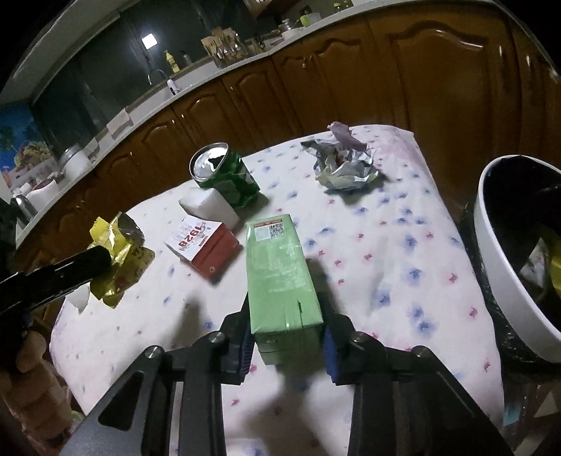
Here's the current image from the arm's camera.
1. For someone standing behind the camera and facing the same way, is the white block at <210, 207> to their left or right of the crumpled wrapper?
left
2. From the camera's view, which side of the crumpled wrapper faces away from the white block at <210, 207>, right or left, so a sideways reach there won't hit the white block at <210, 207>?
right
